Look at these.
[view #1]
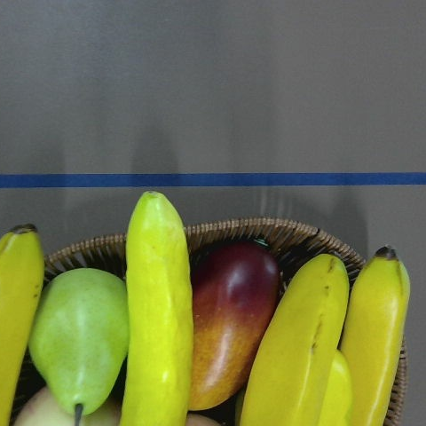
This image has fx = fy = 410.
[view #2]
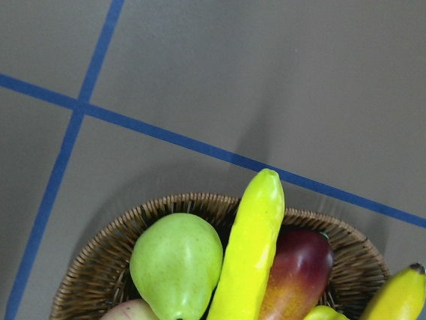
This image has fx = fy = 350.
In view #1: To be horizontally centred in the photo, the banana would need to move right.
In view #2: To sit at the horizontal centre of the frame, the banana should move left.
